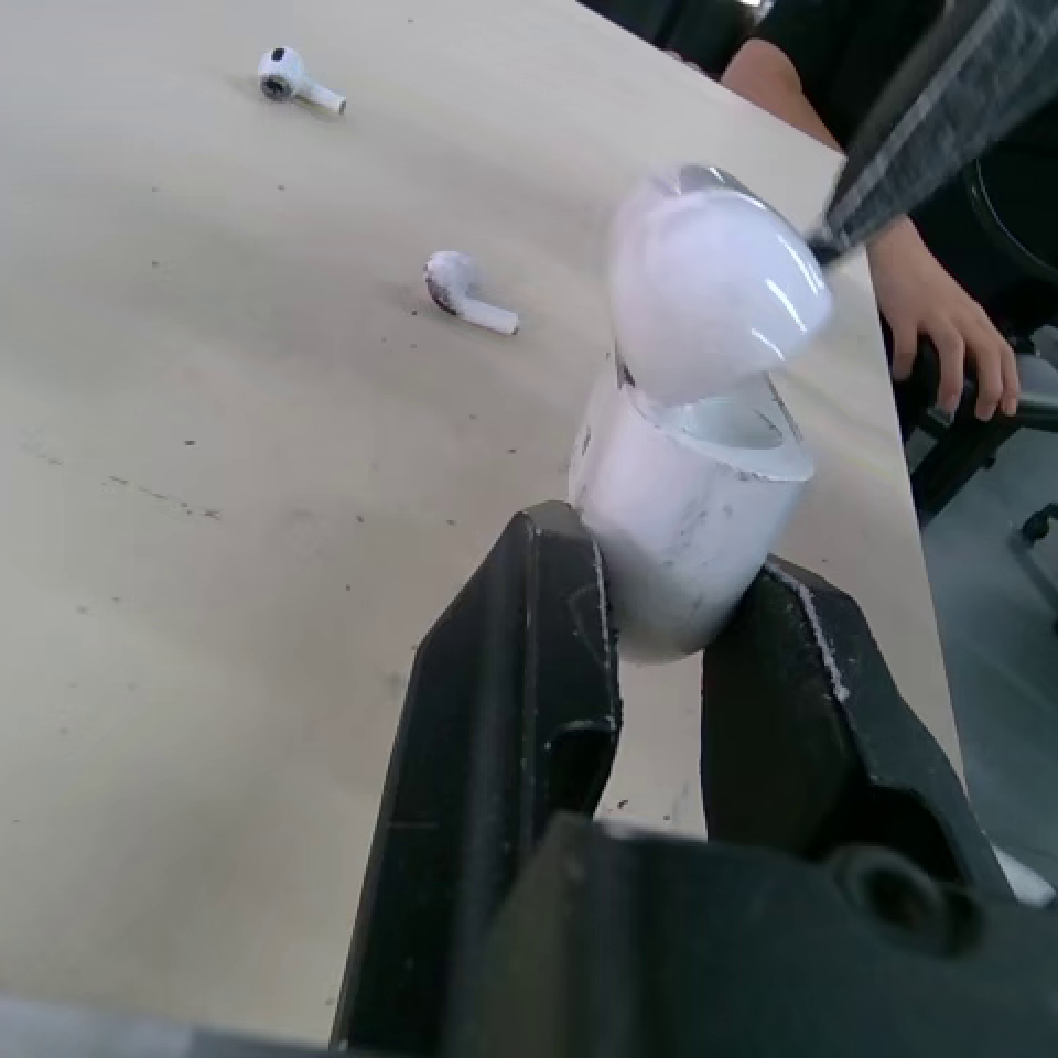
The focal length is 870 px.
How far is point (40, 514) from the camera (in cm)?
16.1
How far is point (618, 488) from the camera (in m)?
0.079
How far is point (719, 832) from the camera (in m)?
0.077
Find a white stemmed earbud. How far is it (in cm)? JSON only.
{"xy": [450, 274], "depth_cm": 24.4}
